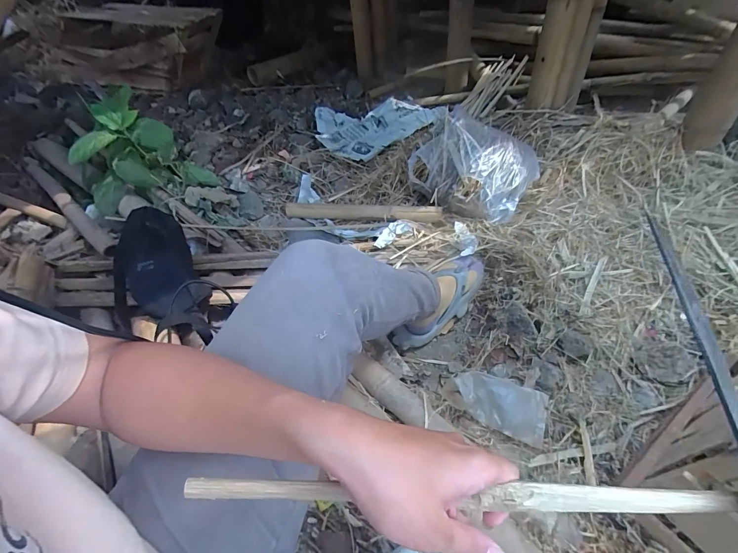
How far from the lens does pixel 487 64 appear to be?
1.50 metres

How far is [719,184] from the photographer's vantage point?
0.85m

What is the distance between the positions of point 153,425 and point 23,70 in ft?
8.50

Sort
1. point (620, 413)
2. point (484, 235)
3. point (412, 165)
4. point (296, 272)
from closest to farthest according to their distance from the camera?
1. point (296, 272)
2. point (620, 413)
3. point (484, 235)
4. point (412, 165)

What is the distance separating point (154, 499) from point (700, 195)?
47.76 inches

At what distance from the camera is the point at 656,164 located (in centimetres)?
91.7

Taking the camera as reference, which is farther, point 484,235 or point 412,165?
point 412,165

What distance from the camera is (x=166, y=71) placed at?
1578 mm

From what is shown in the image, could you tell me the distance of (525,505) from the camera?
9.22 inches

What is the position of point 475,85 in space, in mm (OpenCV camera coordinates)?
(474, -850, 1537)

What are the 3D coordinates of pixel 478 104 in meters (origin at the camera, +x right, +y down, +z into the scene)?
(0.470, -0.737, 1.477)

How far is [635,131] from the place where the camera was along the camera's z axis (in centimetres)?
95.0

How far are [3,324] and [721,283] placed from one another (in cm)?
110.7

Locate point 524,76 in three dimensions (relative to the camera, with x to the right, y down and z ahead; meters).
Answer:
(0.660, -0.849, 1.467)

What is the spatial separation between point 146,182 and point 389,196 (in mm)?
677

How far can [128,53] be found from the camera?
153.2 centimetres

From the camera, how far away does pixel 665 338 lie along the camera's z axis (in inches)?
27.19

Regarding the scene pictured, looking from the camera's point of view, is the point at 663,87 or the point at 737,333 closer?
the point at 737,333

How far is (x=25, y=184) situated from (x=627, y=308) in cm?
175.0

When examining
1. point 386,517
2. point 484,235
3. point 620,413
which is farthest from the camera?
point 484,235

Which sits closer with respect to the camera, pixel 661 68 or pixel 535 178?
pixel 535 178

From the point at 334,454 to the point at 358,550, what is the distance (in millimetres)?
417

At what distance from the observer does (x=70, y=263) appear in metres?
0.78
